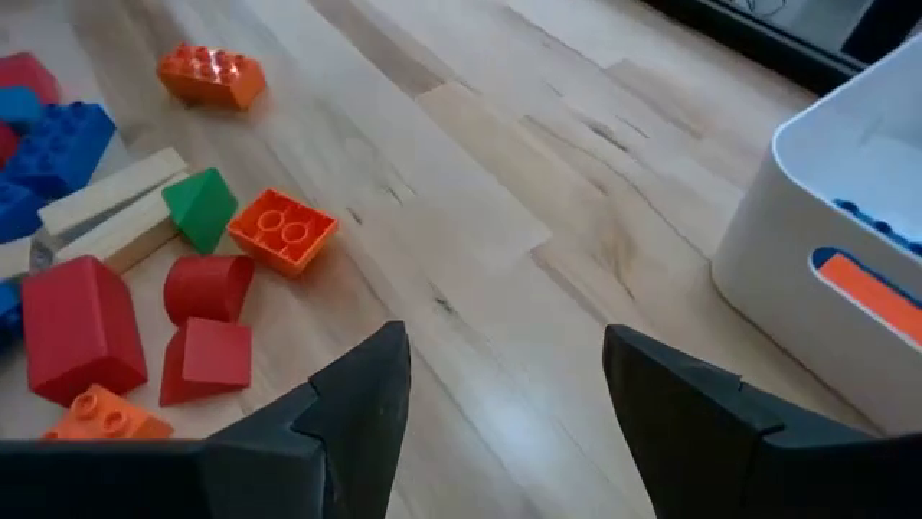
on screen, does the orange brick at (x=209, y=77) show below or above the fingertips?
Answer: Above
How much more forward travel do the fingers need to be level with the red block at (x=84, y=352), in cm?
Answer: 6.9 cm
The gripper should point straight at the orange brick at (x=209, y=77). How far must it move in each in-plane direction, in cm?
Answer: Left by 18.5 cm, up by 6.2 cm
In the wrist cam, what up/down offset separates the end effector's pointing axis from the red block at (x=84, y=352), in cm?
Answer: Down by 4.5 cm
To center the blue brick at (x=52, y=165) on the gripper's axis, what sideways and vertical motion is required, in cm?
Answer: Left by 24.7 cm, up by 1.5 cm
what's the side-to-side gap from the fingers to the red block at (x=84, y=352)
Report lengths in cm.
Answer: Left by 16.8 cm
